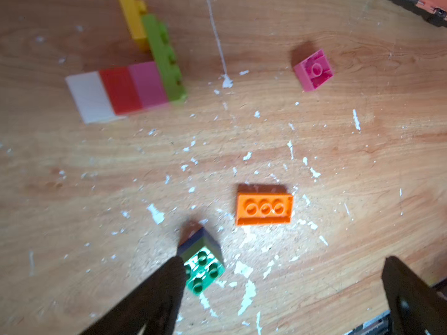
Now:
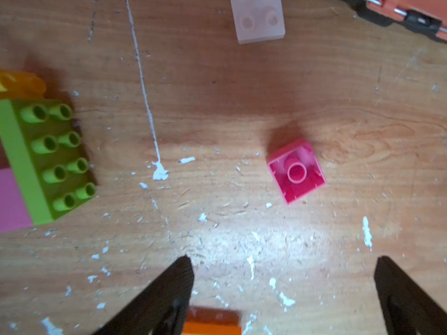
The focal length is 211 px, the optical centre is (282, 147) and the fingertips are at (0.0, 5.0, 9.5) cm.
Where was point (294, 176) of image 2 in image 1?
[315, 72]
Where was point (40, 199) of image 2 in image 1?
[174, 81]
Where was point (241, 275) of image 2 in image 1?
[285, 156]
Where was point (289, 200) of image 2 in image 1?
[312, 90]
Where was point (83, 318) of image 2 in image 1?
[179, 202]
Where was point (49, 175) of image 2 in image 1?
[176, 68]
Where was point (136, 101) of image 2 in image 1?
[208, 31]
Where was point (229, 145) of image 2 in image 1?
[269, 61]
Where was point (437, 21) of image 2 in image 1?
out of view
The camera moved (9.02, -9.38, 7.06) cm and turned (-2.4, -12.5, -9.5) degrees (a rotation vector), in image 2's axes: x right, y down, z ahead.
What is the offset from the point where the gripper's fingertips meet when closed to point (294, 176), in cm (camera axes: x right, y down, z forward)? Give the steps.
Same point in image 1: (315, 72)
Lens distortion: small, but non-square pixels can throw off triangulation
Depth by eye ≈ 14.5 cm
Right of the camera ≈ 0.9 cm
Down from the camera ≈ 1.8 cm
From the fingertips = (right, down, depth) - fingertips = (0.9, 1.8, 14.5) - (0.0, 5.0, 9.5) = (0.9, -3.2, 5.0) cm
Between the fingers? no
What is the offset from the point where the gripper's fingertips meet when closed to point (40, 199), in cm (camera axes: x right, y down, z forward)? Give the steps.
Same point in image 1: (174, 81)
Lens distortion: small
Corrected for the turn = (174, 81) rotated by (2.4, 12.5, 9.5) degrees = (238, 64)
Disparity in x = 238 - 40 = 198 px
Pixels from centre = 238 - 282 = -44 px
Depth = (focal length * move right - pixels from centre * move ahead) / disparity = (211 * 9.02 - (-44) * 7.06) / 198 = (1903.22 - (-310.64)) / 198 = 2213.86 / 198 = 11.2 cm
Right of the camera ≈ -12.9 cm
Down from the camera ≈ 2.6 cm
From the fingertips = (right, down, depth) - fingertips = (-12.9, 2.6, 11.2) - (0.0, 5.0, 9.5) = (-12.9, -2.4, 1.7) cm
Between the fingers? no
